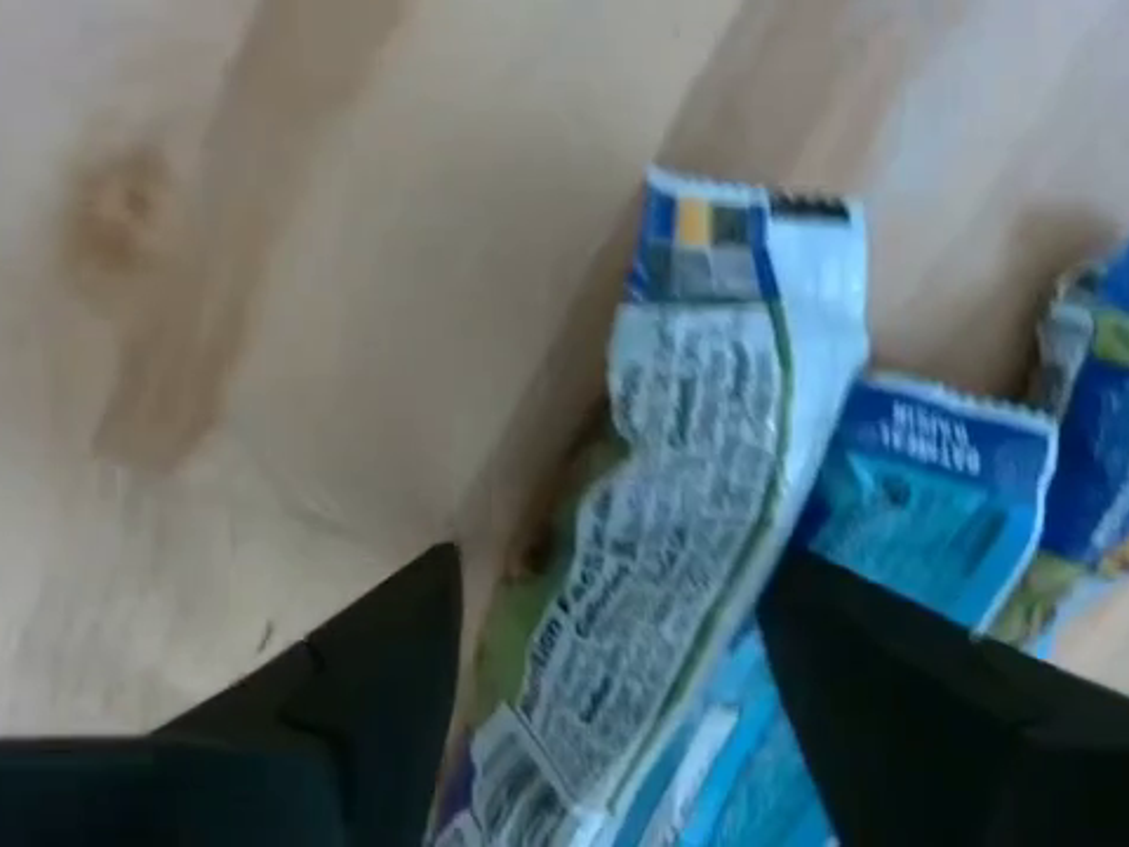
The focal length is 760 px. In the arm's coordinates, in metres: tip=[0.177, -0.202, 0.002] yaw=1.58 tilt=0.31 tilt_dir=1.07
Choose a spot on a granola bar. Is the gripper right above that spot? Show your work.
Granola bar: pixel (695, 471)
Where the gripper would land: (606, 564)
Error right in the image ≈ 0.005 m
Error up in the image ≈ 0.022 m
Image right, in the arm's axes = (cos(yaw), sin(yaw)) = (cos(1.58), sin(1.58)) = (-0.009, 1.000)
Image up, in the arm's axes = (-sin(yaw), cos(yaw)) = (-1.000, -0.009)
Move = error right × image right + error up × image up = 0.005 × (-0.009, 1.000) + 0.022 × (-1.000, -0.009) = (-0.022, 0.005) m
New position = tip + move = (0.177, -0.202) + (-0.022, 0.005) = (0.155, -0.197) m
Distance to move = √((-0.022)² + 0.005²) = 0.023 m
Lined up (within 0.02 m)? 0.023 ≥ 0.02, so no
